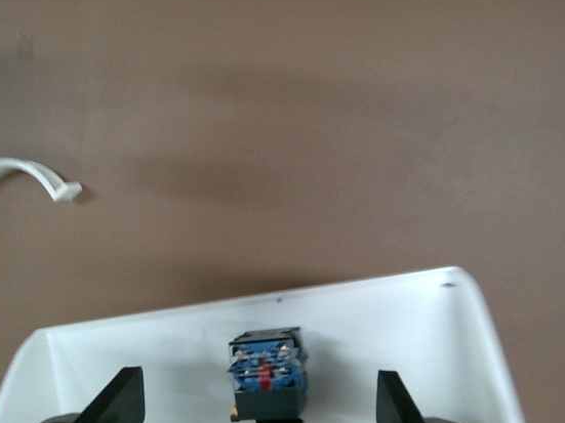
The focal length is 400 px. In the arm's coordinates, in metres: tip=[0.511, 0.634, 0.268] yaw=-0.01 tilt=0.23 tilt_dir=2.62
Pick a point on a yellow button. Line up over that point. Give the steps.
Yellow button: at (268, 379)
Where the gripper would land: (282, 350)
Gap right in the image ≈ -0.006 m
Gap up in the image ≈ -0.013 m
Image right, in the arm's axes = (cos(yaw), sin(yaw)) = (cos(-0.01), sin(-0.01)) = (1.000, -0.010)
Image up, in the arm's axes = (-sin(yaw), cos(yaw)) = (0.010, 1.000)
Move = gap right × image right + gap up × image up = -0.006 × (1.000, -0.010) + (-0.013) × (0.010, 1.000) = (-0.006, -0.013) m
Goal = tip + move = (0.511, 0.634) + (-0.006, -0.013) = (0.505, 0.621) m
Distance to move = √((-0.006)² + (-0.013)²) = 0.014 m
Lined up already (within 0.02 m)? 0.014 < 0.02, so yes
